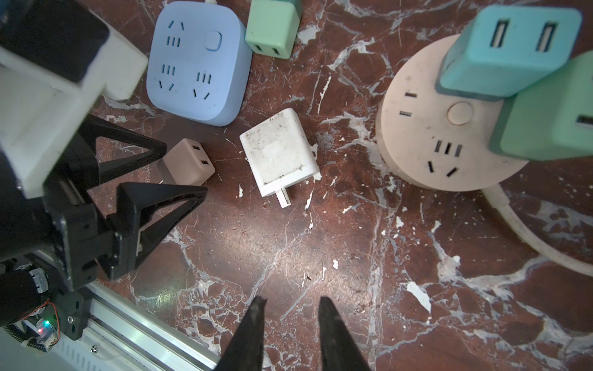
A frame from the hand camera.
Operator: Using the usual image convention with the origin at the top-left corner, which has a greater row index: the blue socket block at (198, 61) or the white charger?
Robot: The white charger
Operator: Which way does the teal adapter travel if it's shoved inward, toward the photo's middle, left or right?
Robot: Left
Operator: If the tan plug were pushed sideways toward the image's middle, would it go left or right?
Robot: Right
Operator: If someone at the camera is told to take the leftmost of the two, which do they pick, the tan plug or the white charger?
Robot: The tan plug
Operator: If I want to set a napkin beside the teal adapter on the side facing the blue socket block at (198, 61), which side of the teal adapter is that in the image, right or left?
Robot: Left
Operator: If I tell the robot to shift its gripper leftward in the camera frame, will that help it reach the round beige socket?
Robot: No
